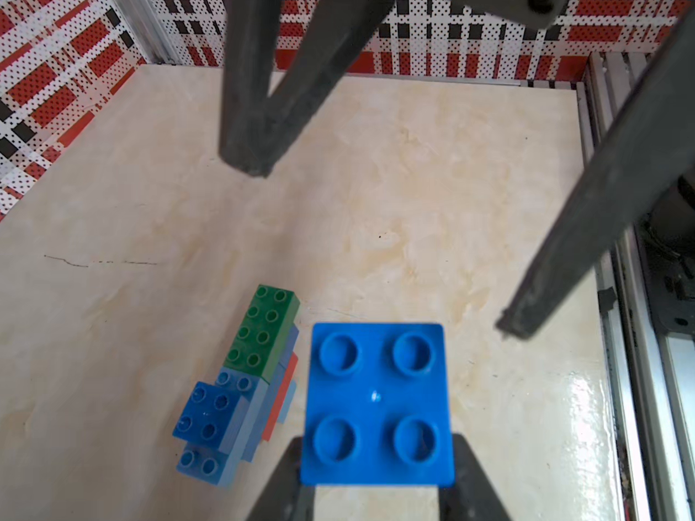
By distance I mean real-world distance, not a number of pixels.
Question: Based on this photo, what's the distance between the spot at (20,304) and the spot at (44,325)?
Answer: 4.8cm

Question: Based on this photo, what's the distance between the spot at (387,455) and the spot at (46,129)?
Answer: 69.9cm

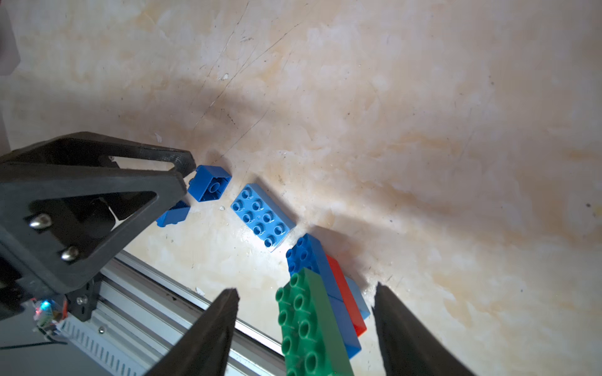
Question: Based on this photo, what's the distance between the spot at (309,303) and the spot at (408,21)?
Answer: 23.6cm

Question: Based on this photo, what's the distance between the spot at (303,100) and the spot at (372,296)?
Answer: 19.6cm

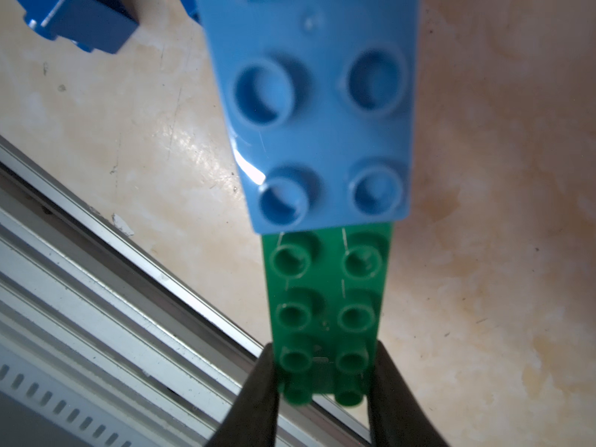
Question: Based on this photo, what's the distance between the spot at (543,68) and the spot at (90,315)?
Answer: 28.8cm

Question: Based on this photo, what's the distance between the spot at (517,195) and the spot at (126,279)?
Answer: 23.6cm

